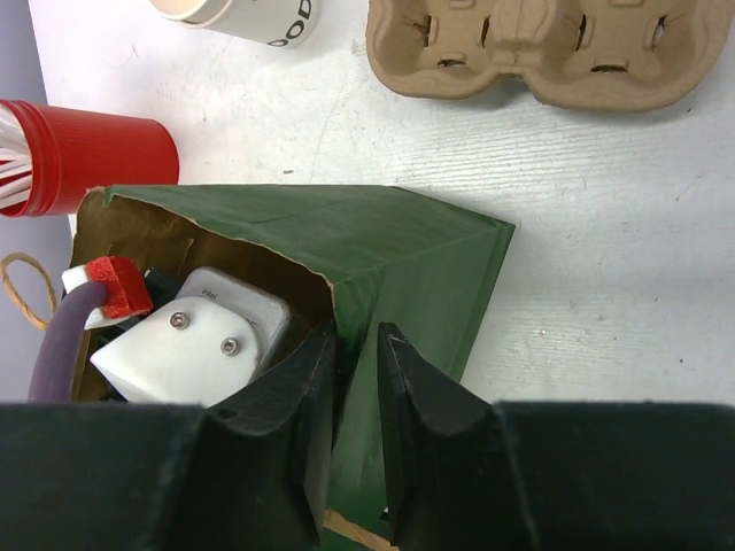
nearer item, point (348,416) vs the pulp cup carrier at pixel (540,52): point (348,416)
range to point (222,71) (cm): 46.1
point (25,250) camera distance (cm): 64.0
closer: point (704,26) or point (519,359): point (704,26)
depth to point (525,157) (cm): 33.8
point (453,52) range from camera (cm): 33.6
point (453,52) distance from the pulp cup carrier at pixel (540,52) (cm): 7.6
